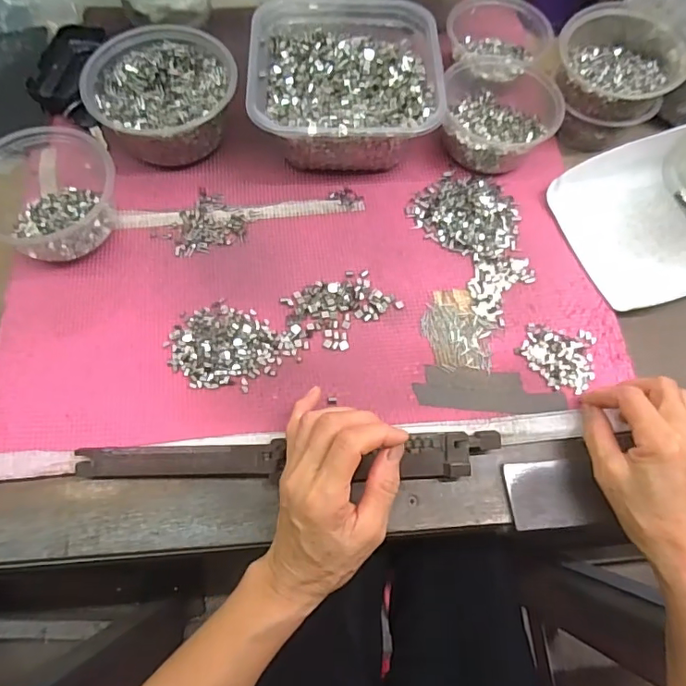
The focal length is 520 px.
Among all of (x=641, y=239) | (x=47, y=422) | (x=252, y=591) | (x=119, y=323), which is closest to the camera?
(x=252, y=591)

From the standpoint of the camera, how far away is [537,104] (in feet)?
1.716

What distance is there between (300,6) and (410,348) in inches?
13.94

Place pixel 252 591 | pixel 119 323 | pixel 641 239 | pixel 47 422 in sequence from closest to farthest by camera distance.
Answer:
pixel 252 591, pixel 47 422, pixel 119 323, pixel 641 239

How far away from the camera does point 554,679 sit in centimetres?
81.0

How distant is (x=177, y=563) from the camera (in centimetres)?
100.9

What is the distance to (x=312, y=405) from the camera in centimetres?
37.8

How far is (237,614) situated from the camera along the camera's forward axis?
34.3 centimetres

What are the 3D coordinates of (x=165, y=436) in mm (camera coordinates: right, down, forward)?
(-137, 72, 400)

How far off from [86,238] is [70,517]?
230 mm

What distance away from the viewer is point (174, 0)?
1.747ft

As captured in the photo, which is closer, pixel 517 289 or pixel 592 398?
pixel 592 398

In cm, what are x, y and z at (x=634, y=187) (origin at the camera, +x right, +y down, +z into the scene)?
(29.0, -15.5, 51.5)

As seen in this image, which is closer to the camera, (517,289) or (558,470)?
(558,470)

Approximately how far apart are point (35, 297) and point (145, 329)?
0.314ft

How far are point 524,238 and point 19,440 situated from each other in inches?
17.94

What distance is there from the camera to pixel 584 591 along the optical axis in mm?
724

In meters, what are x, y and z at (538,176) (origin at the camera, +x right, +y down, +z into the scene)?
(0.193, -0.165, 0.512)

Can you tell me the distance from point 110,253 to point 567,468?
0.422 m

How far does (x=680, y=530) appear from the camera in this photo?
330mm

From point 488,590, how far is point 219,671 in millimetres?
273

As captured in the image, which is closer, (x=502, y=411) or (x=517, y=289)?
(x=502, y=411)

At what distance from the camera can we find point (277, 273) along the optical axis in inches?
18.21
